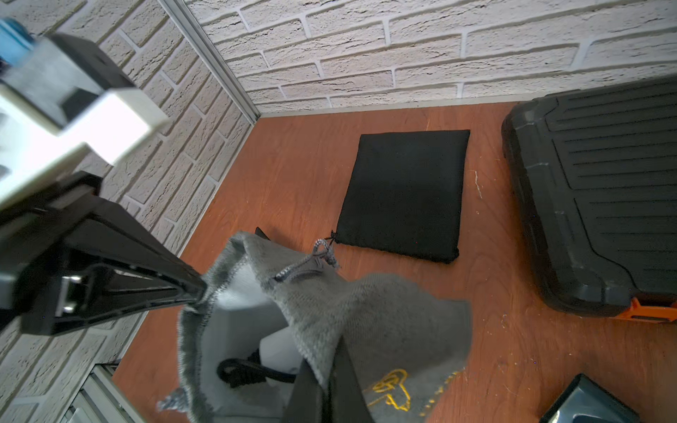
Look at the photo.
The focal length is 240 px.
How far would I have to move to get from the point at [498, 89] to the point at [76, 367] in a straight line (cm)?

approx 101.5 centimeters

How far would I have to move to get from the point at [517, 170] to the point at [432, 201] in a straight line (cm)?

approx 11.9 centimeters

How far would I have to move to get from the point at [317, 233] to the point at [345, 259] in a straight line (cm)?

approx 7.7 centimeters

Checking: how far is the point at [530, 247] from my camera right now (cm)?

I'd estimate 29.9 centimeters.

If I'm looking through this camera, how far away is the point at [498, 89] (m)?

0.468 meters, roughly.

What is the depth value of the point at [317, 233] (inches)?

Estimated at 18.3 inches.

